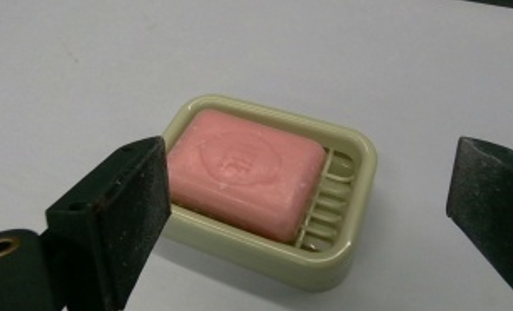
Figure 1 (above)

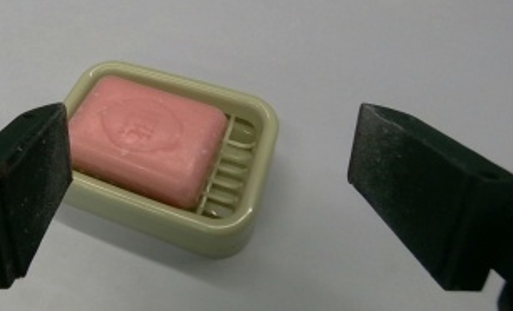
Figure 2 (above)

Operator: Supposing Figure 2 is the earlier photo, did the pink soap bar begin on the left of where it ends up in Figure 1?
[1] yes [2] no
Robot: 1
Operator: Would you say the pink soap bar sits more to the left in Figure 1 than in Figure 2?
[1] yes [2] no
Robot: 2
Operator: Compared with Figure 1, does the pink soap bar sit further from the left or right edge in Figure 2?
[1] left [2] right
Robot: 2
